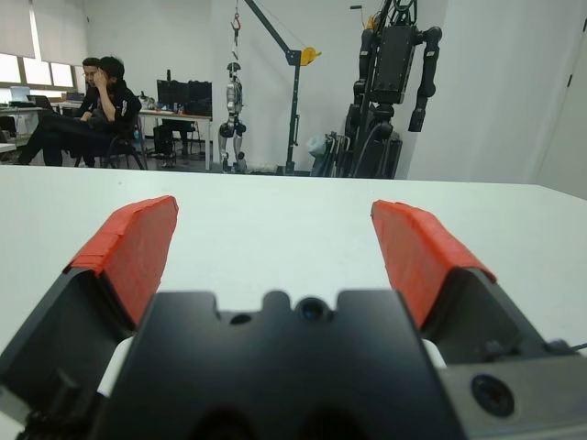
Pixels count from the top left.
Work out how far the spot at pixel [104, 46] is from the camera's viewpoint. around 157.4in
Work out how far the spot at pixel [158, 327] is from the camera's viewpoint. around 2.0in
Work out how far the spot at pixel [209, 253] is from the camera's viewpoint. around 11.6in
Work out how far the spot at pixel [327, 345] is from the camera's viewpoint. around 1.9in
